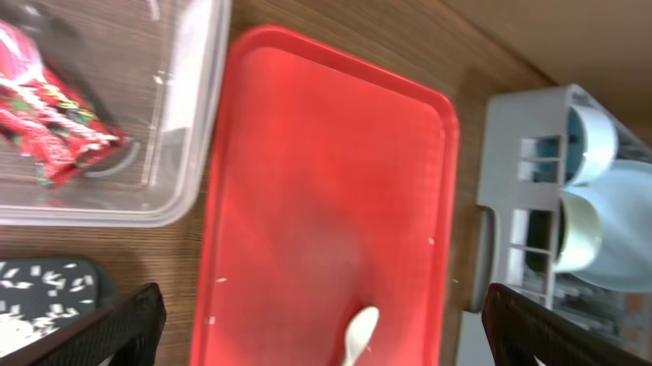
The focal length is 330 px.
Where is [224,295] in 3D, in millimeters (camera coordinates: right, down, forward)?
(-83, 91, 268)

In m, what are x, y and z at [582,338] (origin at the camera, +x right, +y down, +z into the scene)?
(0.049, 0.030, 0.063)

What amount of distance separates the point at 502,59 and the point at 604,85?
9.92 inches

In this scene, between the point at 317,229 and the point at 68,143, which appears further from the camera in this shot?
the point at 317,229

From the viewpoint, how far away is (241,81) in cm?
27.2

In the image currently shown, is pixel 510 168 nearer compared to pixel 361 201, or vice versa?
pixel 361 201

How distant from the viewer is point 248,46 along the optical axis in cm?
26.7

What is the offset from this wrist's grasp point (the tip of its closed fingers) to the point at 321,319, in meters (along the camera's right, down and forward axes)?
(-0.005, 0.099, 0.227)

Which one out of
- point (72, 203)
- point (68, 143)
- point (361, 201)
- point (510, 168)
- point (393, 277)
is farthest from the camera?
point (510, 168)

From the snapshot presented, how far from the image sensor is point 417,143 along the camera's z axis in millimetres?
393

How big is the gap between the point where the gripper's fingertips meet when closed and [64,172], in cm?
17.9

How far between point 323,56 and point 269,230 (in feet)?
0.548

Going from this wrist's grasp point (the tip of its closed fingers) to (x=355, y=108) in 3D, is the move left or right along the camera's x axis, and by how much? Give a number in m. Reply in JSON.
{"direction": "right", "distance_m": 0.030}

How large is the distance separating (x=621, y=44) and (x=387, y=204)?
433mm

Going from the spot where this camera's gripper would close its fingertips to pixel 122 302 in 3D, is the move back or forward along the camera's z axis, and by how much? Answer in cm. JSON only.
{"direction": "back", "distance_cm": 1.8}

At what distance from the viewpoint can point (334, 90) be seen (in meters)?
0.324

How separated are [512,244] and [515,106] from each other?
0.189m

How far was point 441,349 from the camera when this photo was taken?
43.7 centimetres

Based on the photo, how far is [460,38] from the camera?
0.442 m

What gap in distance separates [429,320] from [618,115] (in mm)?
674

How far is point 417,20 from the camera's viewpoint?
39.2 centimetres

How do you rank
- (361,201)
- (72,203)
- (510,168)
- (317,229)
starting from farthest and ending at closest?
(510,168)
(361,201)
(317,229)
(72,203)

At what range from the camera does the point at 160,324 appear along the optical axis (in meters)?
0.094

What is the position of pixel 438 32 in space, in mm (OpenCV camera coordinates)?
(141, -193, 416)

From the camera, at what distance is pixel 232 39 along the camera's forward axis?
26.8 centimetres

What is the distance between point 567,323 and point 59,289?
0.263 meters

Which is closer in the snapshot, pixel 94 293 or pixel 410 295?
pixel 94 293
